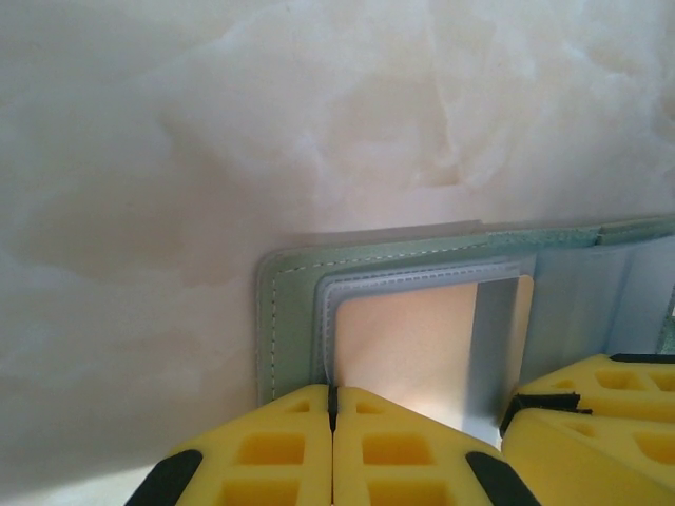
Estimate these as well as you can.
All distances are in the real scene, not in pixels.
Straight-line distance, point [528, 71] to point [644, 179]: 65 mm.
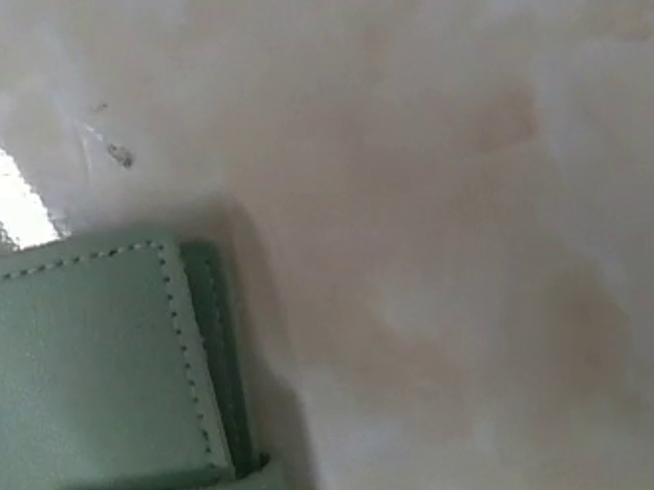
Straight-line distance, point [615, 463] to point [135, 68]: 114 mm.
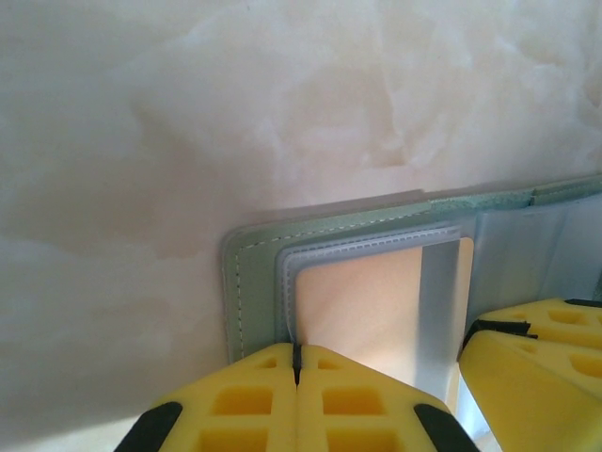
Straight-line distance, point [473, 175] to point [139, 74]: 93 mm.
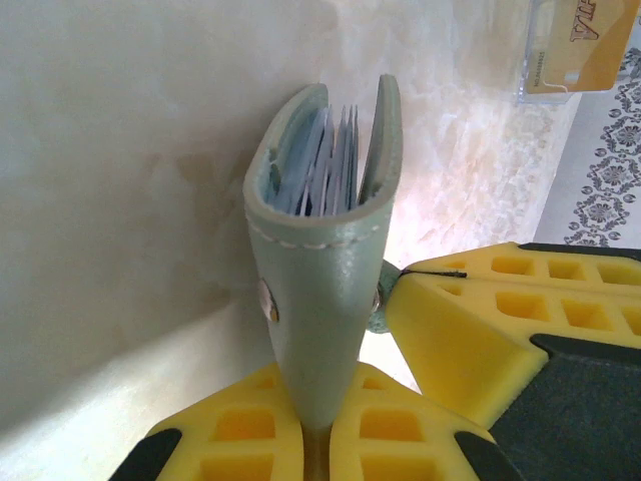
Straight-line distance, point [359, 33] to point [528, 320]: 96 mm.
